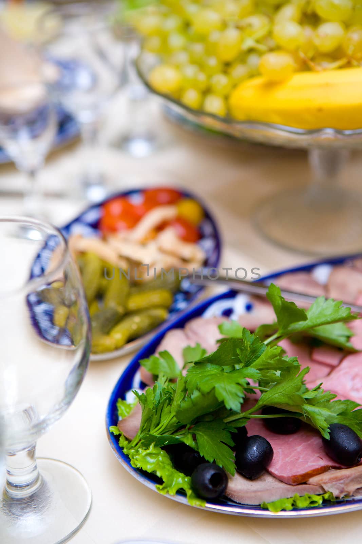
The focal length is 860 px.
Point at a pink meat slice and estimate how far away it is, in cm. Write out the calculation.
Pixel: (264, 489)
Opposite edges: (226, 489), (322, 489)
Span in pixels = 322 - 226 = 96 px
Real span: about 5.8 cm
Depth = focal length * real span / span in pixels = 860 * 5.8 / 96 = 52.0 cm
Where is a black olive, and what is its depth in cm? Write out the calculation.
Pixel: (253, 457)
Opposite edges: (245, 476), (263, 437)
Span in pixels = sqrt((263 - 245)^2 + (476 - 437)^2) = 43 px
Real span: about 2.7 cm
Depth = focal length * real span / span in pixels = 860 * 2.7 / 43 = 54.0 cm
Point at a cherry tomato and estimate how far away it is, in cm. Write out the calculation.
Pixel: (117, 223)
Opposite edges: (98, 225), (138, 219)
Span in pixels = sqrt((138 - 98)^2 + (225 - 219)^2) = 40 px
Real span: about 3.8 cm
Depth = focal length * real span / span in pixels = 860 * 3.8 / 40 = 81.7 cm
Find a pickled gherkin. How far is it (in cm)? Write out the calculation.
Pixel: (137, 325)
Opposite edges: (112, 337), (166, 310)
Span in pixels = sqrt((166 - 112)^2 + (337 - 310)^2) = 60 px
Real span: about 4.8 cm
Depth = focal length * real span / span in pixels = 860 * 4.8 / 60 = 68.8 cm
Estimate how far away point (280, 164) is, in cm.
94.1
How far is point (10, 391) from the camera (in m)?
0.498
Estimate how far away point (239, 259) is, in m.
0.786
